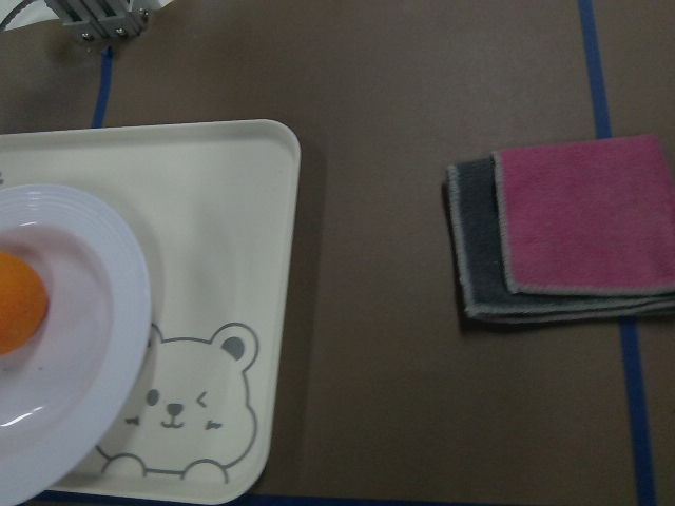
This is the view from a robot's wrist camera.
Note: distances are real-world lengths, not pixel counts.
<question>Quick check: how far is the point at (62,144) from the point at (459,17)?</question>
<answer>~34.0 cm</answer>
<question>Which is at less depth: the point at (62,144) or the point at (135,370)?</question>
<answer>the point at (135,370)</answer>
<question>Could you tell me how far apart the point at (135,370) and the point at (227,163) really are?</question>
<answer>~16.4 cm</answer>
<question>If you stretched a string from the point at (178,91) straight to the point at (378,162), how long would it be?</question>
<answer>~18.4 cm</answer>
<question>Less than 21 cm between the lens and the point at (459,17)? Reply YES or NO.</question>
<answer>NO</answer>
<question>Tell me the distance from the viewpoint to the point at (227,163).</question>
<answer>~37.7 cm</answer>
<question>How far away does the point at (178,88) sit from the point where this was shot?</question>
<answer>~40.8 cm</answer>
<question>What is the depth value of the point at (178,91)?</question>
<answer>~40.7 cm</answer>
